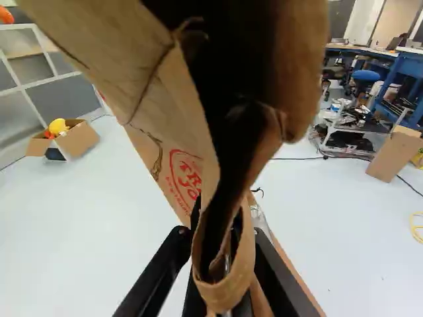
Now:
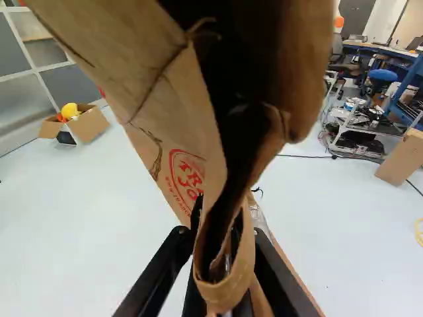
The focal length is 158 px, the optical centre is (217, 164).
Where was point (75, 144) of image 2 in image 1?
[64, 160]
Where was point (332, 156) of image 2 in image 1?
[324, 157]
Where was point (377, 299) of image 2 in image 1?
[379, 298]
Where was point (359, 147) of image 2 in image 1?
[349, 146]
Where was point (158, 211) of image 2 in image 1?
[154, 224]
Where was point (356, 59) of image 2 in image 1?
[339, 61]
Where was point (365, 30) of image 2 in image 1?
[346, 33]
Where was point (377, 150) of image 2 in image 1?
[366, 148]
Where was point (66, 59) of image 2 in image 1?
[52, 75]
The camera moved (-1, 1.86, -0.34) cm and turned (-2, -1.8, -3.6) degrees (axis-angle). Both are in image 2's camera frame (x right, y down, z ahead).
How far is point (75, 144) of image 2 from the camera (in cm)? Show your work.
In image 1: (64, 160)
Lens distortion: small
Corrected for the turn = (64, 160) rotated by (2, 1.8, 3.6) degrees = (74, 145)
Disparity in x = 74 − 75 = -1 px, too small to triangulate
Depth by eye ≈ 171.4 cm
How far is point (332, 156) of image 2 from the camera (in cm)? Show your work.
In image 1: (324, 157)
Lens distortion: small
Corrected for the turn = (324, 157) rotated by (2, 1.8, 3.6) degrees = (332, 158)
Disparity in y = 158 − 156 = 2 px, too small to triangulate
Depth by eye ≈ 162.4 cm
